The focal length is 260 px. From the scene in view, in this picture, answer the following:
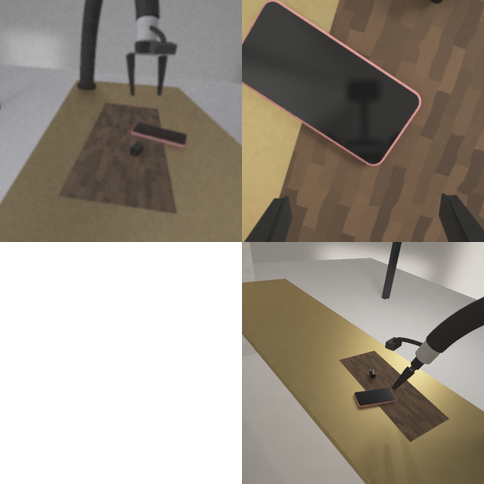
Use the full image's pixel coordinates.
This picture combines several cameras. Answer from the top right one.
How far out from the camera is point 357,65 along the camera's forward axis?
0.22 metres

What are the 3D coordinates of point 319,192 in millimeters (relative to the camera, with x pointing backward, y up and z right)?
(-237, -66, -40)

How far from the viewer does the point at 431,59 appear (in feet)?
0.73

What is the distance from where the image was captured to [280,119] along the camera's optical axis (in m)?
0.23

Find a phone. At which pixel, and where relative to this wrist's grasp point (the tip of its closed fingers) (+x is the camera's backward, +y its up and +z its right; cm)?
(323,83), offset (-8.4, 7.6, -3.4)

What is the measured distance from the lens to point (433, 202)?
238 millimetres

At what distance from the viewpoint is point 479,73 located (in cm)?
22.5

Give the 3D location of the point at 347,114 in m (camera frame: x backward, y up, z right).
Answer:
(-0.221, 0.006, -0.014)

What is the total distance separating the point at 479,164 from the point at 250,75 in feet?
0.71

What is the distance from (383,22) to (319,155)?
0.13m

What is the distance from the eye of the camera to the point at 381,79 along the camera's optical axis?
217 mm

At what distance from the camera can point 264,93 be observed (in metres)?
0.22

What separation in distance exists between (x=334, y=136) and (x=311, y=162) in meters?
0.04

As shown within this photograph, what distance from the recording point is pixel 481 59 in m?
0.22

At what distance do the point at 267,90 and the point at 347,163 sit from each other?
95 mm
